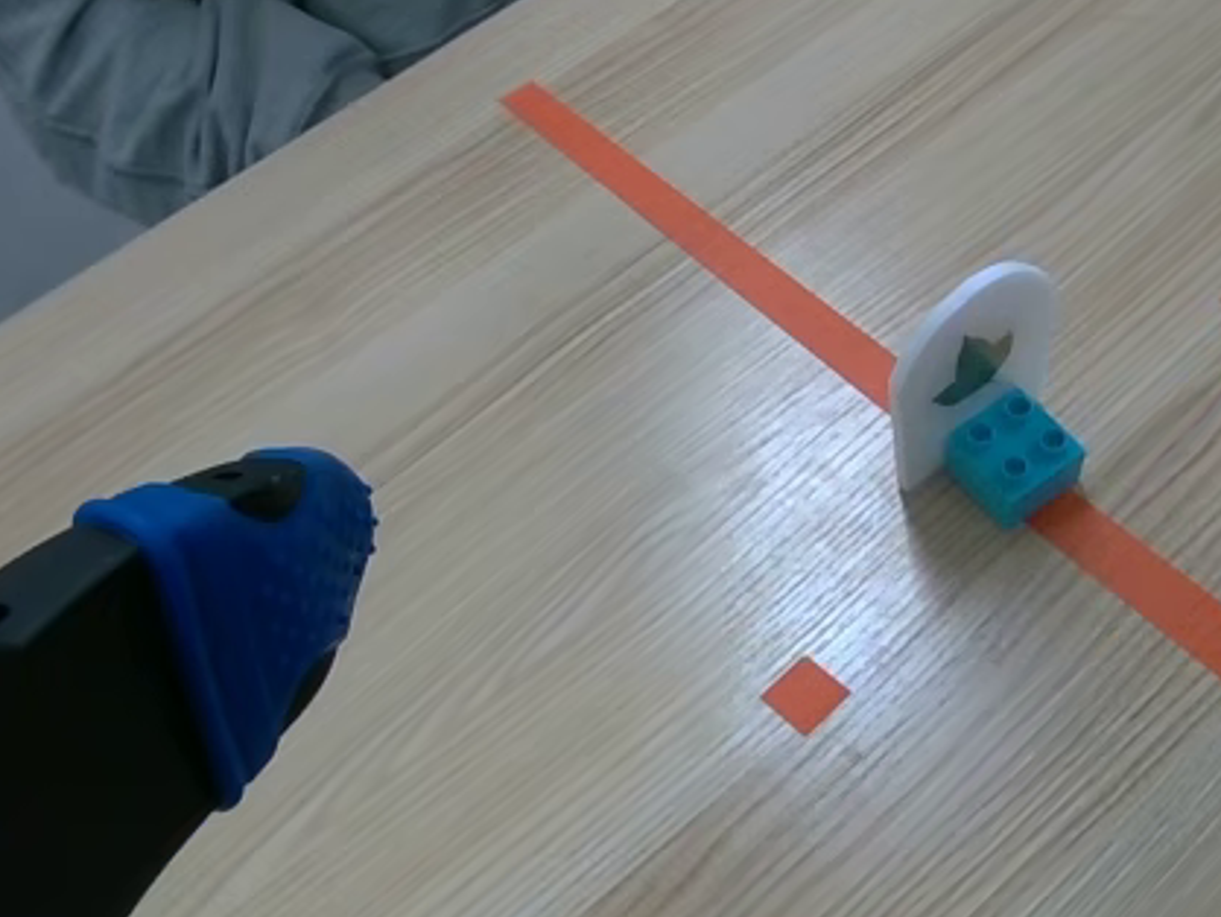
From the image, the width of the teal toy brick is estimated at 36mm.
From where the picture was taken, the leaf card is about 349mm away.
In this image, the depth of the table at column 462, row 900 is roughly 338mm.
